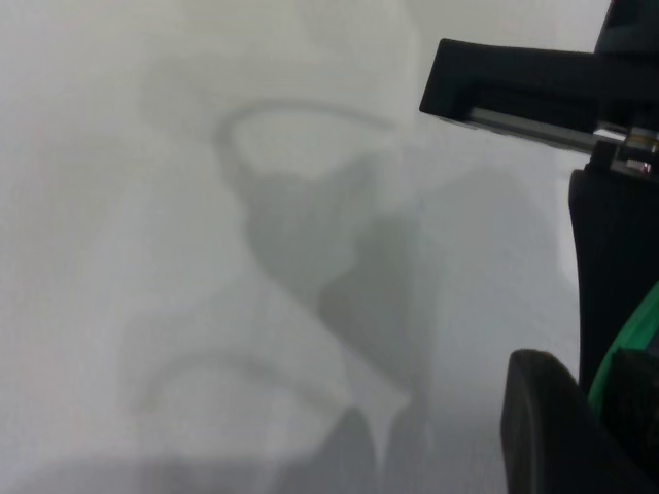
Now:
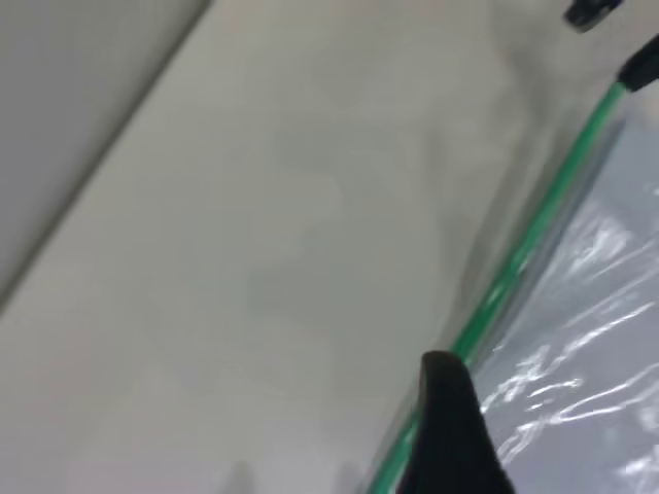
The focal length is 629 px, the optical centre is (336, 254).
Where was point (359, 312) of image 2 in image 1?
out of view
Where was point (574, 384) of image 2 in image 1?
out of view
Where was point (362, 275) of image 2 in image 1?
out of view
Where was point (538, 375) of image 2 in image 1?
out of view
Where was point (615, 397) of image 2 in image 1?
out of view
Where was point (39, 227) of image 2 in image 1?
out of view
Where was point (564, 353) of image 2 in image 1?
out of view
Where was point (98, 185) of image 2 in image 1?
out of view
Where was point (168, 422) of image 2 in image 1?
out of view
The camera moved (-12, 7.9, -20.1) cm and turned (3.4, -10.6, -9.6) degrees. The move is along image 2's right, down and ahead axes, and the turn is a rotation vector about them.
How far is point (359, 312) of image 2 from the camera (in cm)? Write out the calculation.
Match in image 1: out of view, so can't triangulate
Estimated depth ≈ 33.7 cm
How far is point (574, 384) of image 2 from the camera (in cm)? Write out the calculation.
Match in image 1: out of view, so can't triangulate
Estimated depth ≈ 34.5 cm
